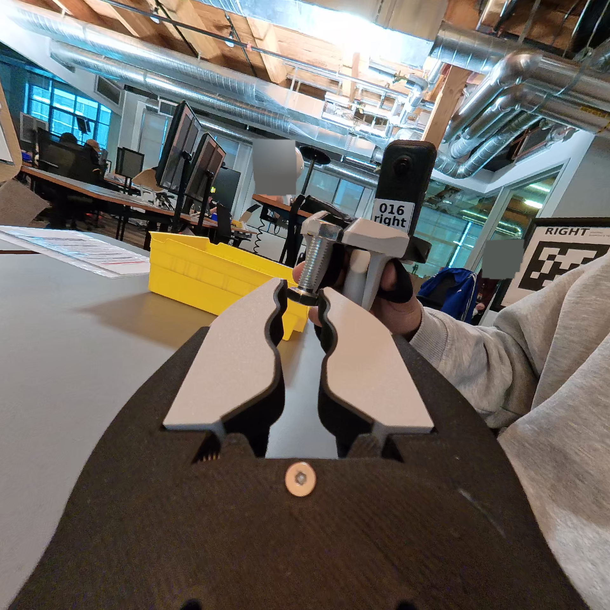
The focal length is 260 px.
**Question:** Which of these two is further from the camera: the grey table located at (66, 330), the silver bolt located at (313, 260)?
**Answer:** grey table

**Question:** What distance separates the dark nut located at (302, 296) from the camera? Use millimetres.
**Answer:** 134

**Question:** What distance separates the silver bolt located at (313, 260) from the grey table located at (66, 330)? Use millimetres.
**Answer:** 306

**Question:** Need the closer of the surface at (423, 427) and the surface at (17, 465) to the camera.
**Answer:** surface at (423, 427)

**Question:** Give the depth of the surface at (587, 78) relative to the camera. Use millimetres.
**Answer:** 1761

